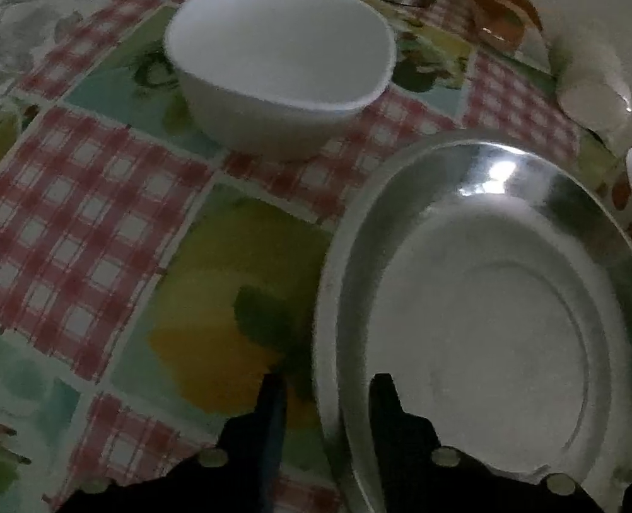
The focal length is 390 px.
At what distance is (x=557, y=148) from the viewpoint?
28.7 centimetres

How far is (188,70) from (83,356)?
5.28 inches

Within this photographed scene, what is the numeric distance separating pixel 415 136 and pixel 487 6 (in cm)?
21.2

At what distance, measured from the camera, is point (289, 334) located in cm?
17.9

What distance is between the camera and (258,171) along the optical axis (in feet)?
0.674

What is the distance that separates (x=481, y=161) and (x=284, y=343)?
13.4 cm

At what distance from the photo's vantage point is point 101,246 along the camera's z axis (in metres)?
0.171

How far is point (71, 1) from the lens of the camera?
225 mm

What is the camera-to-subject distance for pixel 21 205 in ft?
0.544

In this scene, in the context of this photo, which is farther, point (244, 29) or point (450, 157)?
point (244, 29)

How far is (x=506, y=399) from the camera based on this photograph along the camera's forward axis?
16.2cm

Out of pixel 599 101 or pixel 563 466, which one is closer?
pixel 563 466

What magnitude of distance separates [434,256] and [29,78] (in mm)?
284

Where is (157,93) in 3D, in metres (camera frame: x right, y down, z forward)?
(-0.097, -0.101, 0.209)

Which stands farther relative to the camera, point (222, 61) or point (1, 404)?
point (222, 61)

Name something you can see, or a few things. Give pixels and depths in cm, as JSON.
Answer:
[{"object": "steel basin", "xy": [496, 295], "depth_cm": 18.1}, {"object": "tablecloth", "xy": [86, 232], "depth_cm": 17.1}]

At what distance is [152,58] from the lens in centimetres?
21.8

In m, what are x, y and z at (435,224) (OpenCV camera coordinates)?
(0.059, -0.016, 0.184)
